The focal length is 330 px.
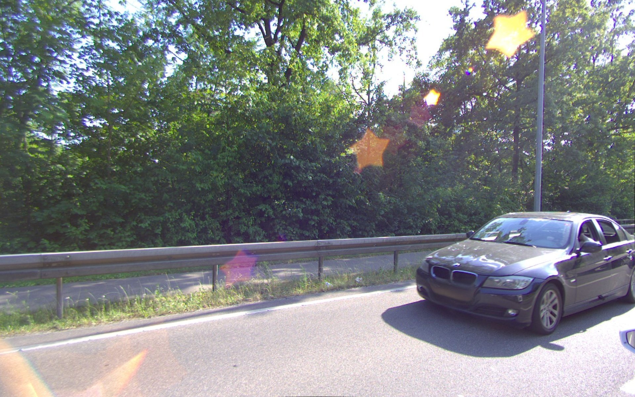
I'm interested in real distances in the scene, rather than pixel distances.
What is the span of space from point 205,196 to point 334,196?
475 centimetres

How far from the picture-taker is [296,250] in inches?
232

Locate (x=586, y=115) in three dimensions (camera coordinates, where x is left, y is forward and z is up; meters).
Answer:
(-12.95, 15.81, 4.00)

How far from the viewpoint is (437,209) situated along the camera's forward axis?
13.6 m

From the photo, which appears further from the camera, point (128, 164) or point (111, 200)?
point (128, 164)

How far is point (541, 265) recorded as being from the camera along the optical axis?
5128 mm

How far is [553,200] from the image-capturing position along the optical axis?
20.5m

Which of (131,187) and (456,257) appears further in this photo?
(456,257)

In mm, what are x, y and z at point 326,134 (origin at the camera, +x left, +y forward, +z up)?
(-218, 10311, 2015)

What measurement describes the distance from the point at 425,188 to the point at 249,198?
752 cm

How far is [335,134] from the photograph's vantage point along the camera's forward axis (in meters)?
10.0

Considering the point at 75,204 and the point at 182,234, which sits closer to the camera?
the point at 75,204

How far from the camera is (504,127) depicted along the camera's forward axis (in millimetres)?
15405

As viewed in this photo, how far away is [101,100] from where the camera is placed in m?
6.35

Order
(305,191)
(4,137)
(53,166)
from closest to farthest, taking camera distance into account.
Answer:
1. (53,166)
2. (4,137)
3. (305,191)

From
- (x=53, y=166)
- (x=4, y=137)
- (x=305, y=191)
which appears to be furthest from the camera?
(x=305, y=191)

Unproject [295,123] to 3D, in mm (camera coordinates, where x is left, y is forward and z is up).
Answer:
(701, 9308, 2113)

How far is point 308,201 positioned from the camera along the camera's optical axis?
11.0m

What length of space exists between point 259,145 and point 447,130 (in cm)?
1243

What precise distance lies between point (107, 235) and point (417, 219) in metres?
10.0

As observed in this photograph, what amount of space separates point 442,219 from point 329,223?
519cm

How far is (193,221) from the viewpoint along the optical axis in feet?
26.1

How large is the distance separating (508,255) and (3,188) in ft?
32.7
